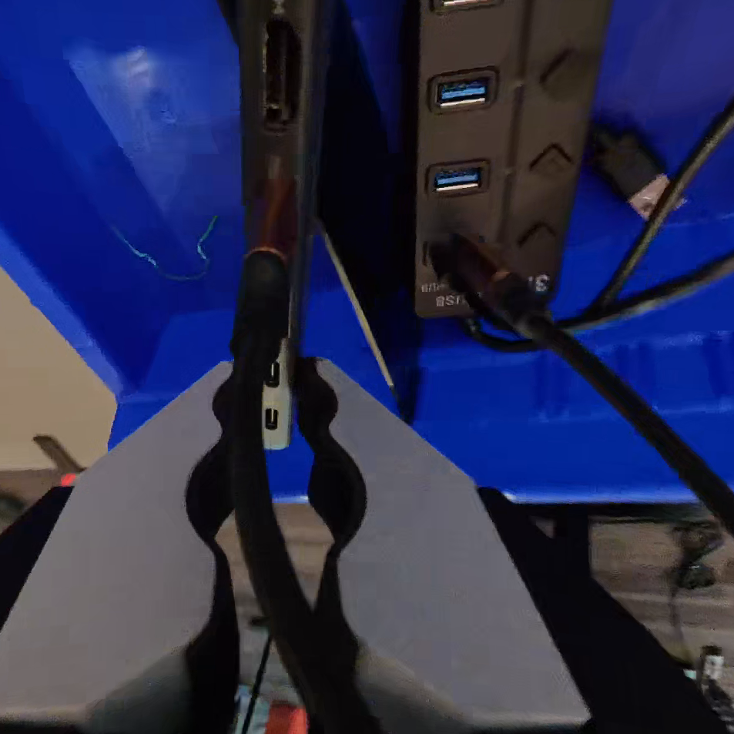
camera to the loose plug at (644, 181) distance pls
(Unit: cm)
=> Roughly 21.8 cm
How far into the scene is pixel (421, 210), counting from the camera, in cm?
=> Roughly 19.2 cm
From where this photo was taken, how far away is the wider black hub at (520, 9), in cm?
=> Roughly 16.5 cm
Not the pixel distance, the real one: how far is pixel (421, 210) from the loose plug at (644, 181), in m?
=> Roughly 0.075 m
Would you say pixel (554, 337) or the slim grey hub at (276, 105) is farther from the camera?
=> Pixel (554, 337)
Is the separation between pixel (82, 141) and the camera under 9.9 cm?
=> No
